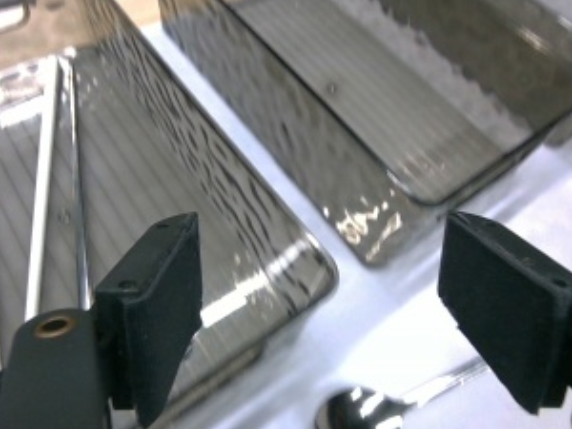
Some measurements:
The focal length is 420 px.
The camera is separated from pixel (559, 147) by 12.3 inches.
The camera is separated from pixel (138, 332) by 2.6 inches.
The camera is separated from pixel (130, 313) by 2.6 inches.
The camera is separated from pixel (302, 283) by 7.5 inches.
